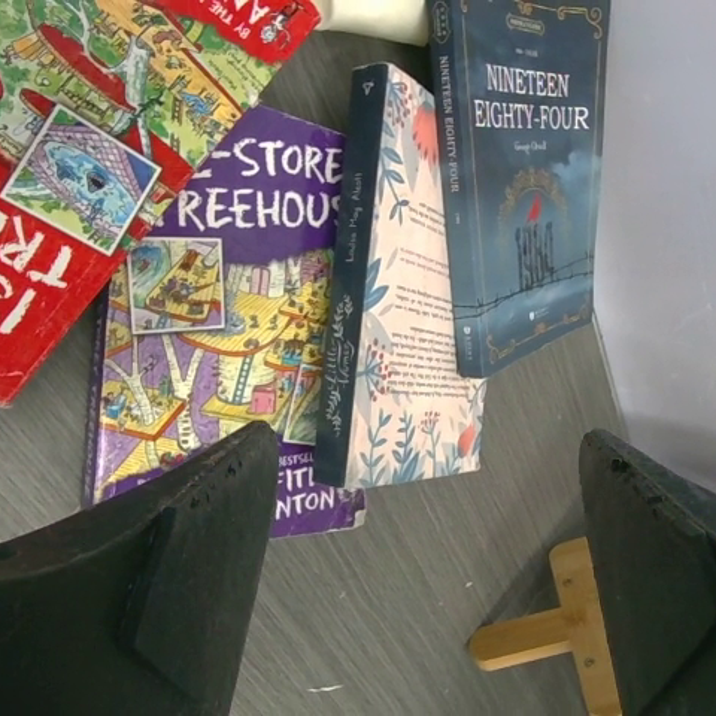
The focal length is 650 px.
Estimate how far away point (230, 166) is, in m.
0.274
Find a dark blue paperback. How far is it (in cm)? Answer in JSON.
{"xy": [518, 51], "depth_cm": 36.2}
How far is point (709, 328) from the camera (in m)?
0.493
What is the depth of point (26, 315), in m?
0.221
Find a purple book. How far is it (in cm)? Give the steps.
Pixel: (215, 312)
Opposite edges: (100, 321), (327, 321)
Size in the image = 327 − 100 = 227 px
Real size ≈ 10.0 cm
Depth = focal length × real size / size in the image = 650 × 10.0 / 227 = 28.6 cm
